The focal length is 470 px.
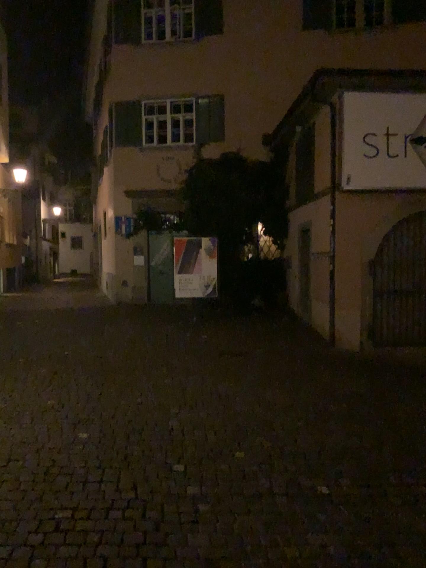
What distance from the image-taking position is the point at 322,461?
3734mm

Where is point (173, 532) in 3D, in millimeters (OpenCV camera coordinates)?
(-221, 1445, 2676)

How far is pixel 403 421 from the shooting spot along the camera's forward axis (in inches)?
182

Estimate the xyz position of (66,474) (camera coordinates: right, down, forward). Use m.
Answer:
(-1.00, 1.35, 3.23)

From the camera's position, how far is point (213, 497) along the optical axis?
122 inches

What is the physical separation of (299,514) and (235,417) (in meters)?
1.67

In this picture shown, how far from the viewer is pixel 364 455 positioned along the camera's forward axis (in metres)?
3.89

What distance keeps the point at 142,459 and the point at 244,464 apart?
778 millimetres

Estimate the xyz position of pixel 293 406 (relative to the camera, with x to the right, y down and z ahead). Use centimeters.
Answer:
(85, 135, 496)

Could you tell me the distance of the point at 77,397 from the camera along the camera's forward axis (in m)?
4.84

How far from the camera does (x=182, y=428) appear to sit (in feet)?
13.9

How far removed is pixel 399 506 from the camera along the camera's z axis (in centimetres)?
315

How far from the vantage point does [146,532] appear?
2.65 meters

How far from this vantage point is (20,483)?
3.09 metres
